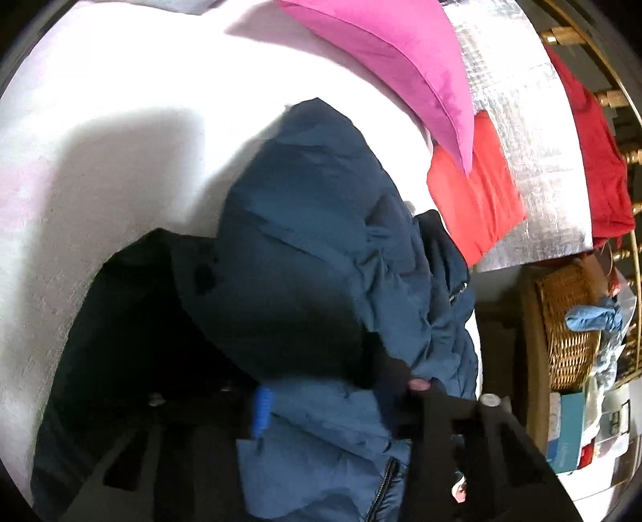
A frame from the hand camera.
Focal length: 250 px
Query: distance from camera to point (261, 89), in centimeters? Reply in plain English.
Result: Seen from the camera, point (261, 89) lies at a depth of 14.9cm.
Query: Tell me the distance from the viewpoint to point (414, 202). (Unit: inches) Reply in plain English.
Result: The distance from the camera to point (414, 202) is 14.9in.
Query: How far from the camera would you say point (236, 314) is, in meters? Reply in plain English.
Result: Point (236, 314) lies at roughly 0.092m from the camera.
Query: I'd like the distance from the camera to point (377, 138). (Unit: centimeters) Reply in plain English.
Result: The range from the camera to point (377, 138) is 28.0cm.
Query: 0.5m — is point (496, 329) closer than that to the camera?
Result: no
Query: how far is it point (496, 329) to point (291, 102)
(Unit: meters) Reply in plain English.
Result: Straight-line distance, point (496, 329) to point (291, 102): 1.312m.
